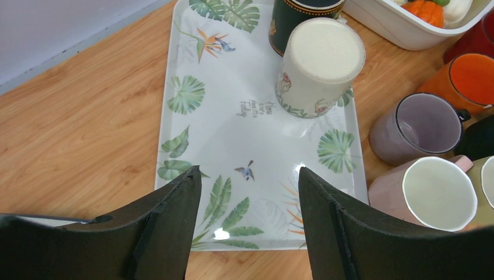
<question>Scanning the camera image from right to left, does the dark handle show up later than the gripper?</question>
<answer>No</answer>
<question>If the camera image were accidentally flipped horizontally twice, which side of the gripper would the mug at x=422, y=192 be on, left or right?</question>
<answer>Right</answer>
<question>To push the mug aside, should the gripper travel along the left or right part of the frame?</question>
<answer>Right</answer>
